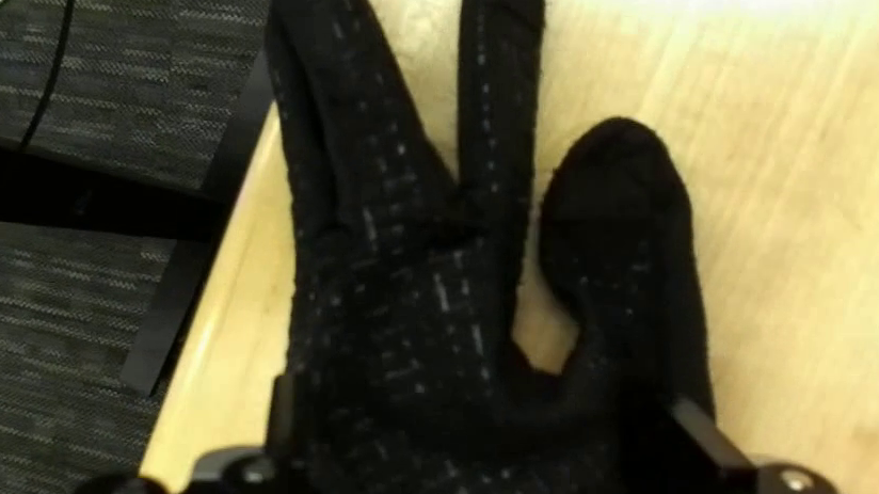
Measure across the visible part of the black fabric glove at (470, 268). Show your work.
Physical size ≈ 8.7 cm
Endpoints: (295, 282), (691, 252)
Size in pixels = √((691 - 295)² + (282 - 252)²) = 397 px
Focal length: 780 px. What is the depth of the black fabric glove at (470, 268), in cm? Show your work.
Distance = focal length × physical size / size in pixels = 780 × 8.7 / 397 = 17.1 cm
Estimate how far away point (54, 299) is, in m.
1.303
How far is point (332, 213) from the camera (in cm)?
16.9
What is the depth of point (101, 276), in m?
1.277
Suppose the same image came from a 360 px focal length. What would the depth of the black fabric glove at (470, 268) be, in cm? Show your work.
Distance = focal length × physical size / size in pixels = 360 × 8.7 / 397 = 7.9 cm
